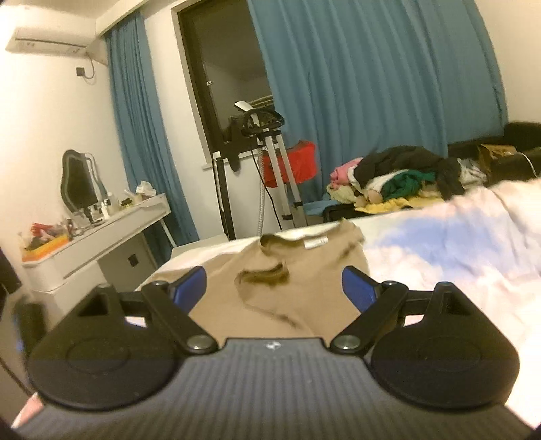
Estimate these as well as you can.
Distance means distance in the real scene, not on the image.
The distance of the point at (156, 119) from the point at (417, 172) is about 2.04 m.
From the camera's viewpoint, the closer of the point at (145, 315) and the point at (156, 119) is the point at (145, 315).
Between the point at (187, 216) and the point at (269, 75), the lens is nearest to the point at (269, 75).
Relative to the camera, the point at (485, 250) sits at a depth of 0.35 m.
